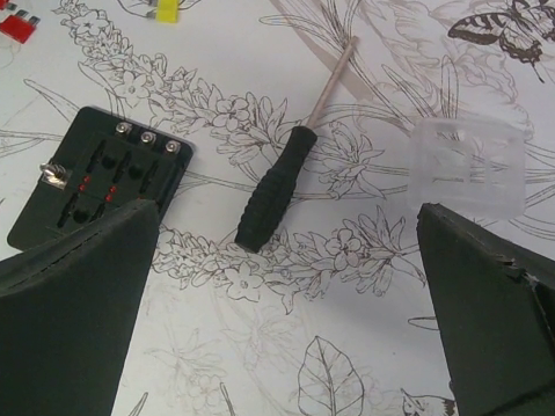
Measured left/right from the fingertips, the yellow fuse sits seven centimetres left.
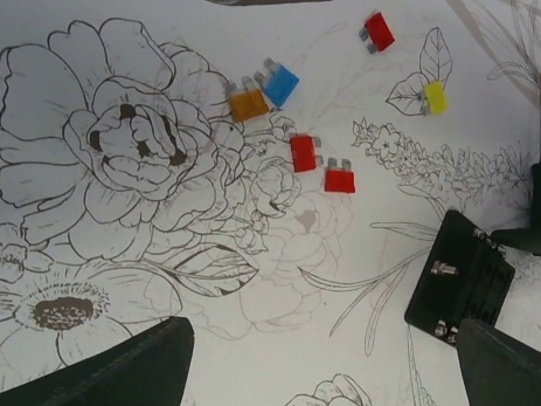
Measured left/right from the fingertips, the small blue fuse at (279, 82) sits two centimetres left.
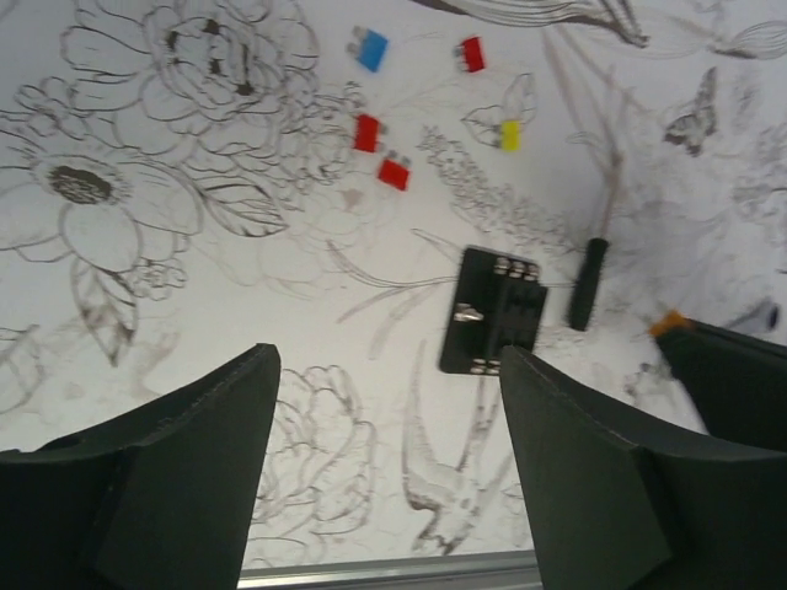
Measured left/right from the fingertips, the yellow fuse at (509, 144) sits eight centimetres right.
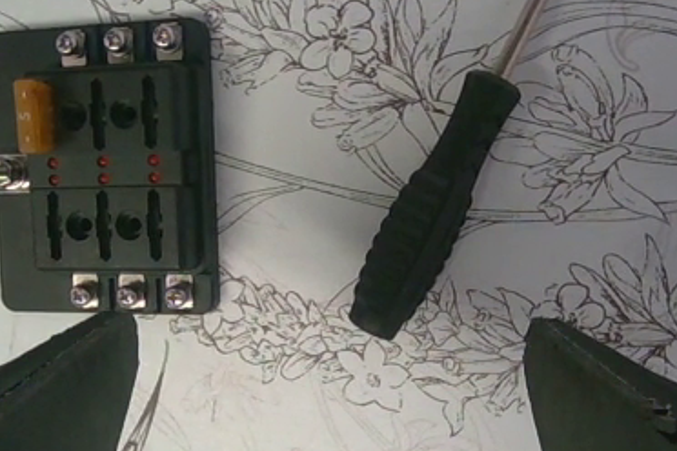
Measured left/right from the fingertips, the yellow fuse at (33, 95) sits seven centimetres left.
